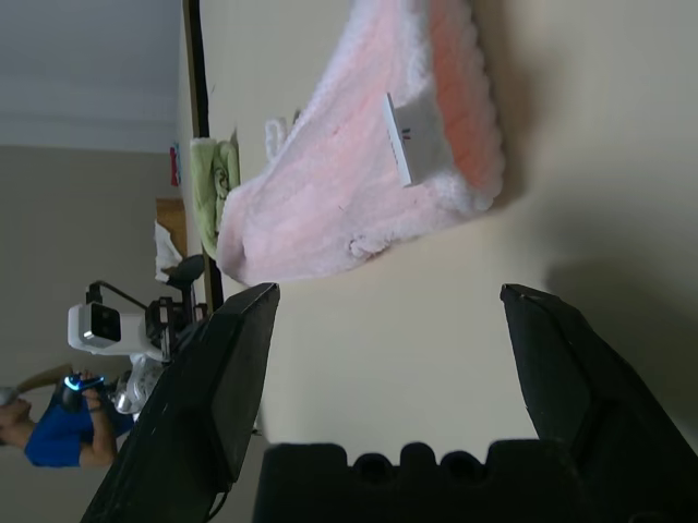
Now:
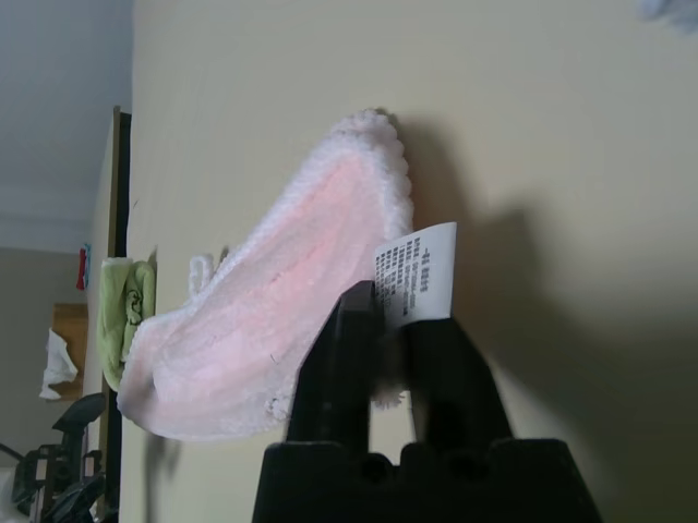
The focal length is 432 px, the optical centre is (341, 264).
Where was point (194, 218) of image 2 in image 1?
[267, 87]
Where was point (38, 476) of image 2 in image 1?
[162, 319]
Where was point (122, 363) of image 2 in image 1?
[217, 232]
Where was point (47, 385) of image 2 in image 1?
[159, 269]
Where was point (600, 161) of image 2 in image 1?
out of view
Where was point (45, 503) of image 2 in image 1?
[171, 340]
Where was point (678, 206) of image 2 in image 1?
out of view
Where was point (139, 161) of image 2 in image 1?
[211, 45]
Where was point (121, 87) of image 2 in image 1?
out of view
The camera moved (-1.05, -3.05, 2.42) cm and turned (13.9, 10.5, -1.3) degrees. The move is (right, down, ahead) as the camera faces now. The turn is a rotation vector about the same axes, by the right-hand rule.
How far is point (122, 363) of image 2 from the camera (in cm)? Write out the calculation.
Same point in image 1: (217, 232)
Lens distortion: small
Corrected for the turn = (217, 232) rotated by (-13.9, -10.5, 1.3) degrees = (123, 335)
Shift in y = 335 - 363 = -28 px
Pixels from centre = 335 - 264 = 71 px
Depth = (focal length * move down - pixels from centre * move ahead) / shift = (432 * (-3.05) - 71 * 2.42) / (-28) = (-1317.6 - 171.82) / (-28) = -1489.42 / (-28) = 53.2 cm
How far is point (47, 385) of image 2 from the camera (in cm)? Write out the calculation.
Same point in image 1: (159, 269)
Lens distortion: small
Corrected for the turn = (159, 269) rotated by (-13.9, -10.5, 1.3) degrees = (47, 377)
Shift in y = 377 - 385 = -8 px, too small to triangulate
Depth by eye: about 169.3 cm
